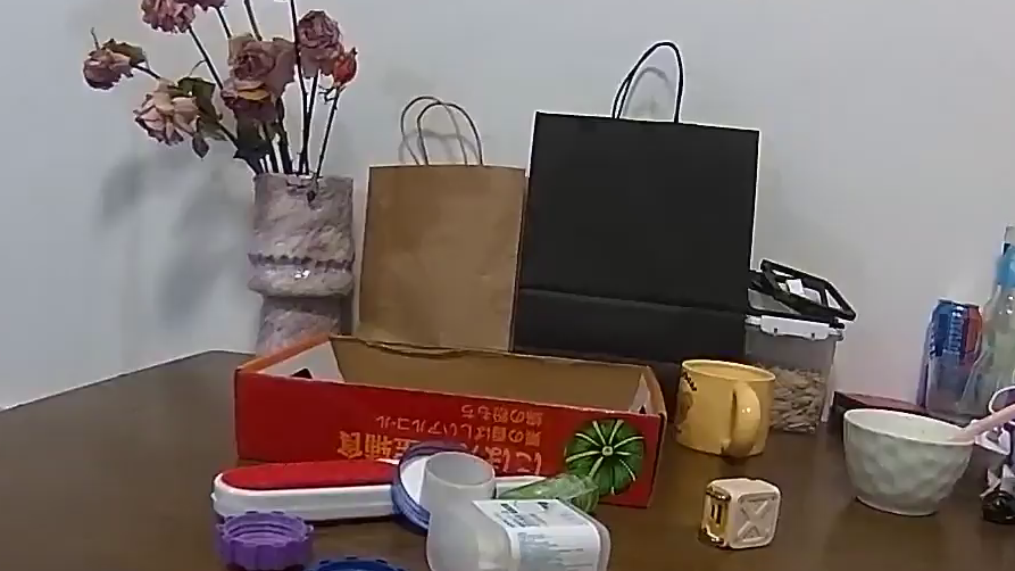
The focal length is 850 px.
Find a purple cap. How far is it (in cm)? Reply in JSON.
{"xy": [263, 541], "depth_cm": 45.7}
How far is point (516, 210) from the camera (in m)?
0.97
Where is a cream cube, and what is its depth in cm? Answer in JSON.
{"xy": [743, 512], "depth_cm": 52.9}
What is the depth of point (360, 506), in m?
0.54
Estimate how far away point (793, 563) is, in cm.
51.5
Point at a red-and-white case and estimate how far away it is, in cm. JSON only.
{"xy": [301, 486], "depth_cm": 52.8}
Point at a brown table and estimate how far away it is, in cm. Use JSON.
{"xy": [31, 490], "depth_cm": 55.0}
